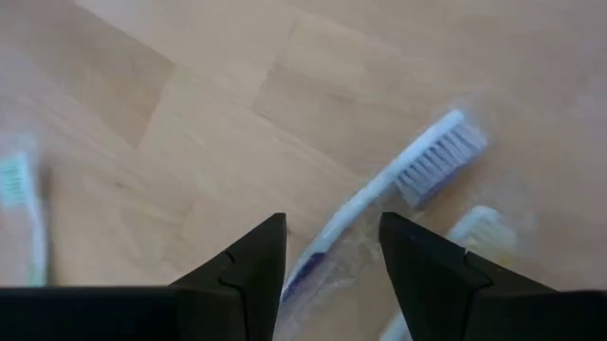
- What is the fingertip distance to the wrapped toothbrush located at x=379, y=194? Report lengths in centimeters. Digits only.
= 2
